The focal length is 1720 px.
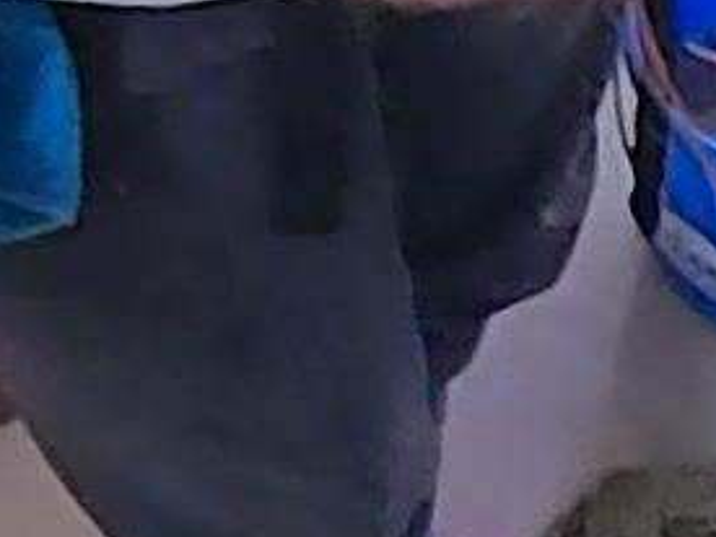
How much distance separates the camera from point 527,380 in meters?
1.212

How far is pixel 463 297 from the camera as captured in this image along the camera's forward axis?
788 mm

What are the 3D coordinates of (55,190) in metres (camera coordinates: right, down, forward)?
(-0.093, -0.024, 0.542)

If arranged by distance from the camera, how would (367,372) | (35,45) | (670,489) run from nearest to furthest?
(35,45)
(367,372)
(670,489)

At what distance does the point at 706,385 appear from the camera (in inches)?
48.41

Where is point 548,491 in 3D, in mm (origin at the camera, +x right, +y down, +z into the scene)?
(132, 155, 1185)

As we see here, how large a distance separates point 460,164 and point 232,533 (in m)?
0.180

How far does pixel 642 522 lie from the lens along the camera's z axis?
44.99 inches

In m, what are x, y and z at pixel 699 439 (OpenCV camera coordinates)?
(0.243, 0.122, 1.210)

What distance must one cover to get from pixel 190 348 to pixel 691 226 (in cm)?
57.6

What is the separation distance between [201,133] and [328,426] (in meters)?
0.171

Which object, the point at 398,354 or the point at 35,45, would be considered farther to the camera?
the point at 398,354

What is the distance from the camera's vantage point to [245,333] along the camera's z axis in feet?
2.172

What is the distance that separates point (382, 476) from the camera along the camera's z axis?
732mm

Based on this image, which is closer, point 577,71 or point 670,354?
point 577,71

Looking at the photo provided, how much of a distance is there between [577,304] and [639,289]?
0.174 feet

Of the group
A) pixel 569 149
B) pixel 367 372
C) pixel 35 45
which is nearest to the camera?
pixel 35 45

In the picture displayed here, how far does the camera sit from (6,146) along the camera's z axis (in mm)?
524

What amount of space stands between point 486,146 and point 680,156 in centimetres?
45.3

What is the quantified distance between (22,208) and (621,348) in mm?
767

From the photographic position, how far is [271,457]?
26.83 inches

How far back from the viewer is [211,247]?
0.640 meters

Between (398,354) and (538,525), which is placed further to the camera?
(538,525)
